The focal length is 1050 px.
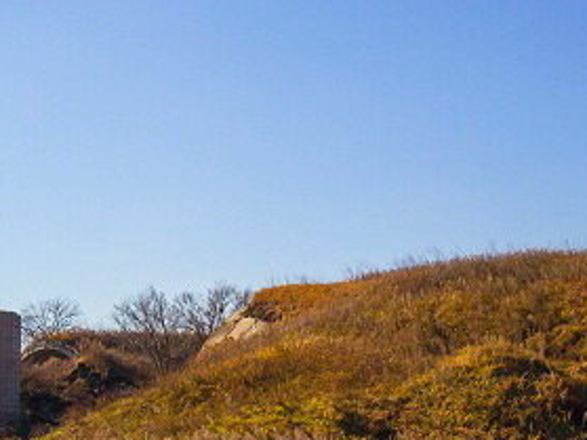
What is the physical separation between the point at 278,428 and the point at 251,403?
2.98 metres

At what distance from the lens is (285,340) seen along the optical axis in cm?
2692

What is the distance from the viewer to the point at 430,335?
81.9 feet

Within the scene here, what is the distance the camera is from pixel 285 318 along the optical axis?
30.7 meters

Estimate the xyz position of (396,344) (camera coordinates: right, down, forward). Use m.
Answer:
(2.40, 2.93, 24.58)

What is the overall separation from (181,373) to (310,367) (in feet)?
12.1

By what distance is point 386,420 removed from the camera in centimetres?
2001

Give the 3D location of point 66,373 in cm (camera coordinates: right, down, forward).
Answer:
(-653, 443, 2972)

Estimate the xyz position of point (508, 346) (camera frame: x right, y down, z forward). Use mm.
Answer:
(4501, 2683, 22228)

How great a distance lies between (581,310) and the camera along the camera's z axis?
25098mm

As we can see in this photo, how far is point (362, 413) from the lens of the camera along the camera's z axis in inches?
795

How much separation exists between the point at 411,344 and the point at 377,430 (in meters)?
5.10

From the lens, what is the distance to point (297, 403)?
2133cm

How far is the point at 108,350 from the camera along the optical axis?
32.6 meters

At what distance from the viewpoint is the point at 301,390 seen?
2244cm
